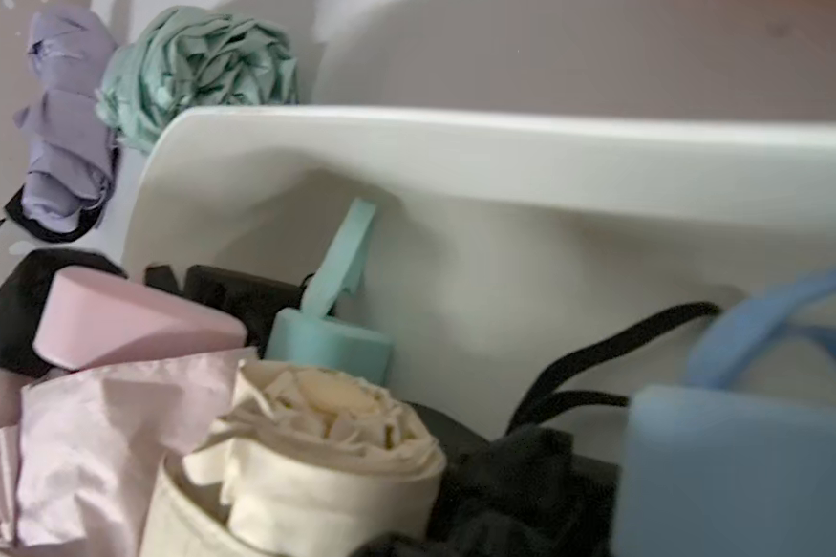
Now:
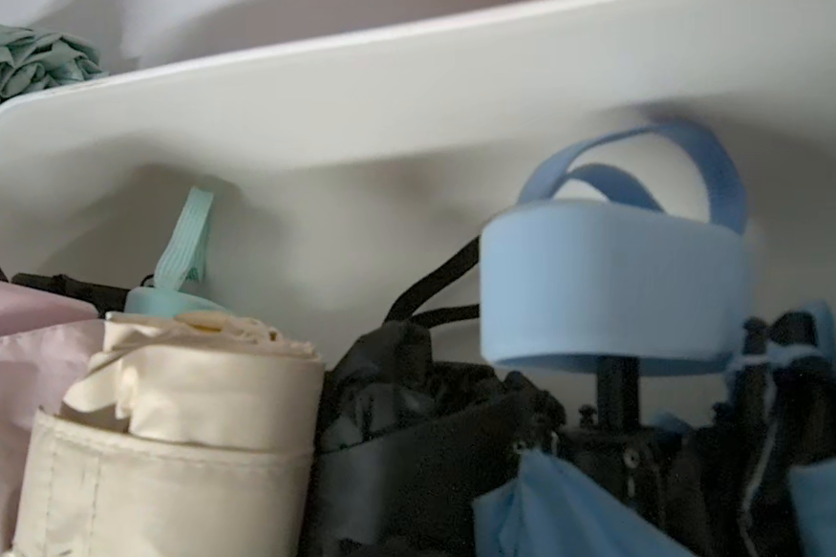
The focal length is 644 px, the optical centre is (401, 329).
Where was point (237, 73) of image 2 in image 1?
[387, 127]
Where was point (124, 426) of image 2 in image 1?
[225, 516]
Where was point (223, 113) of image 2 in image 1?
[379, 149]
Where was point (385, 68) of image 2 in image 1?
[549, 151]
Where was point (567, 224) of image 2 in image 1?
[751, 433]
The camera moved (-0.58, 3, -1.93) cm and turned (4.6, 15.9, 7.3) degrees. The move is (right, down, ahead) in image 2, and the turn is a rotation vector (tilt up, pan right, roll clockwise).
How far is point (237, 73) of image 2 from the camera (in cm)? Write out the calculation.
Same point in image 1: (387, 127)
Lens distortion: small, but non-square pixels can throw off triangulation
Depth by eye ≈ 14.9 cm
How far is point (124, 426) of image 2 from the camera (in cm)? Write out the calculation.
Same point in image 1: (225, 516)
Lens distortion: small, but non-square pixels can throw off triangulation
Depth by eye ≈ 12.5 cm
